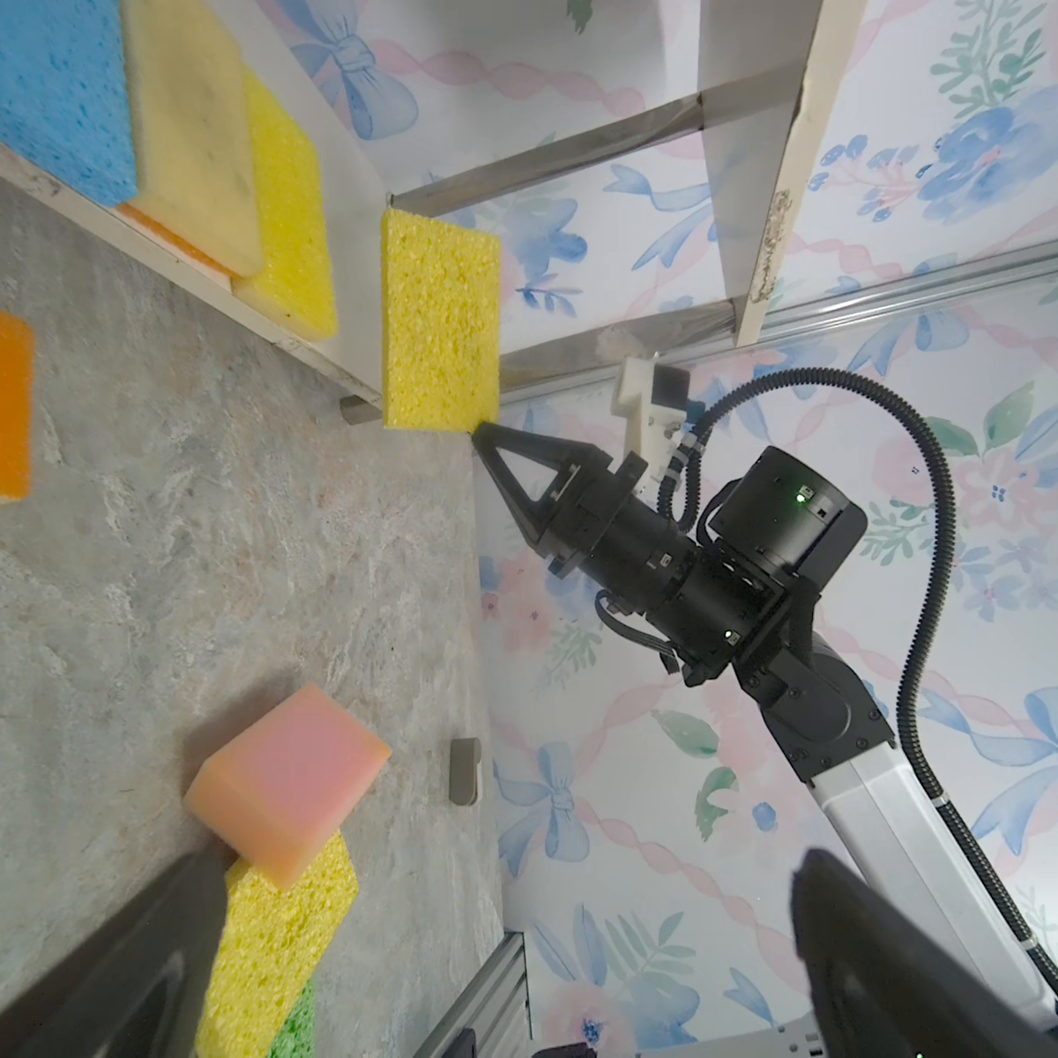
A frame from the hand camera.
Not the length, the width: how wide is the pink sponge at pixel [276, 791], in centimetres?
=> 9.8 centimetres.
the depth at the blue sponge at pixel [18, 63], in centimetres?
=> 19.2 centimetres.
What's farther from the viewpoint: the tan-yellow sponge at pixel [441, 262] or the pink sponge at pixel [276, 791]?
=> The tan-yellow sponge.
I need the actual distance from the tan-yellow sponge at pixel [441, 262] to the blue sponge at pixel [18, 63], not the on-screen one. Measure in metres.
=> 0.214 metres.
